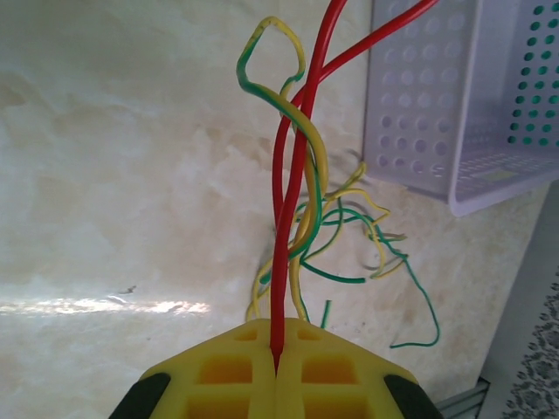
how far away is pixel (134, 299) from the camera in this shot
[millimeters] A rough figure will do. 196 mm.
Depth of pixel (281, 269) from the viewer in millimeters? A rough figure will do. 78 mm.
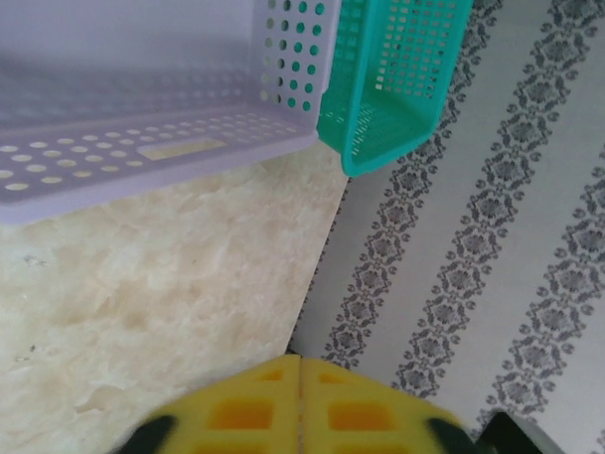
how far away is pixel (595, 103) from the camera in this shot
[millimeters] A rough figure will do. 537 mm.
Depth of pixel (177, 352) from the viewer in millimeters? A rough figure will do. 422 mm.
